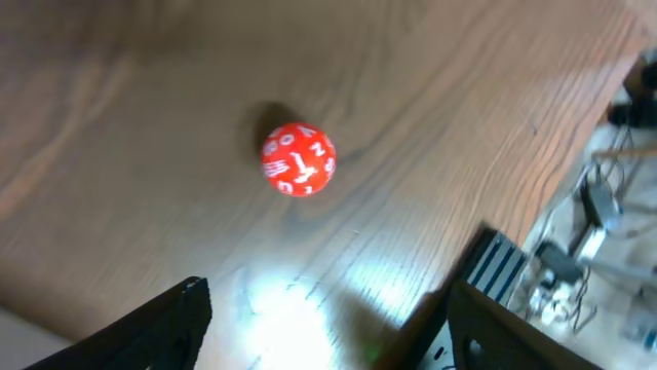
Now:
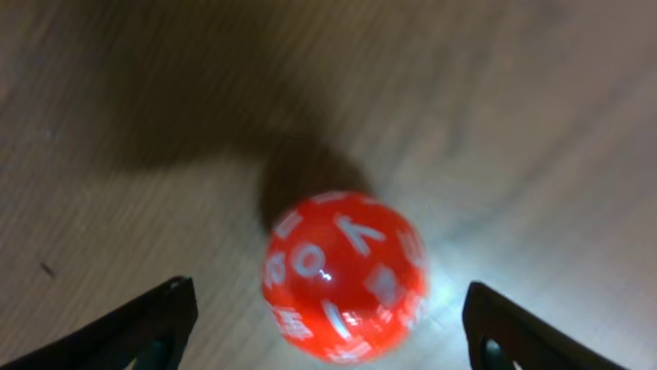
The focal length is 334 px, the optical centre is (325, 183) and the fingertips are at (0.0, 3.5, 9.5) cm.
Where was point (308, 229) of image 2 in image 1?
[285, 131]
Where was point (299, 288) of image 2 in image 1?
[283, 149]
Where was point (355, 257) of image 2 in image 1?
[306, 138]
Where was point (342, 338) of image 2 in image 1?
[300, 169]
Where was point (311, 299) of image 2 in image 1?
[288, 153]
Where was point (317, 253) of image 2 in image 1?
[290, 136]
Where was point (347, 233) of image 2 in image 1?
[302, 130]
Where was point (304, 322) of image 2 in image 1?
[285, 163]
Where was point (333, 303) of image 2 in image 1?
[297, 154]
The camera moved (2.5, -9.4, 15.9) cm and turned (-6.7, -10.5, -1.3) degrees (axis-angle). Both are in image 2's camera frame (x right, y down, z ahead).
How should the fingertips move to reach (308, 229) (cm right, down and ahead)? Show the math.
Match in image 1: (285, 131)
Lens distortion: small
With the camera's turn undone = (285, 131) rotated by (6.7, 10.5, 1.3) degrees = (348, 90)
Disparity in y = 90 - 229 = -139 px
Pixels from centre = 90 - 183 = -93 px
Depth = (focal length × move down - pixels from centre × move ahead) / disparity = (334 × (-9.4) - (-93) × 15.9) / (-139) = (-3139.6 - (-1478.7)) / (-139) = -1660.9 / (-139) = 11.9 cm
Right of the camera = (x - centre x) × depth / focal length = (308 - 325) × 11.9 / 334 = -0.6 cm
Down from the camera = (y - centre y) × depth / focal length = (229 - 183) × 11.9 / 334 = 1.6 cm
Offset = (right, down, depth) - fingertips = (-0.6, 1.6, 11.9) - (0.0, 3.5, 9.5) = (-0.6, -1.9, 2.4) cm
Between the fingers? no
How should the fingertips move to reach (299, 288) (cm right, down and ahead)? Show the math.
Match in image 1: (283, 149)
Lens distortion: small
With the camera's turn undone = (283, 149) rotated by (6.7, 10.5, 1.3) degrees = (346, 109)
Disparity in y = 109 - 288 = -179 px
Pixels from centre = 109 - 183 = -74 px
Depth = (focal length × move down - pixels from centre × move ahead) / disparity = (334 × (-9.4) - (-74) × 15.9) / (-179) = (-3139.6 - (-1176.6)) / (-179) = -1963 / (-179) = 11.0 cm
Right of the camera = (x - centre x) × depth / focal length = (299 - 325) × 11.0 / 334 = -0.9 cm
Down from the camera = (y - centre y) × depth / focal length = (288 - 183) × 11.0 / 334 = 3.5 cm
Offset = (right, down, depth) - fingertips = (-0.9, 3.5, 11.0) - (0.0, 3.5, 9.5) = (-0.9, 0.0, 1.5) cm
Between the fingers? maybe
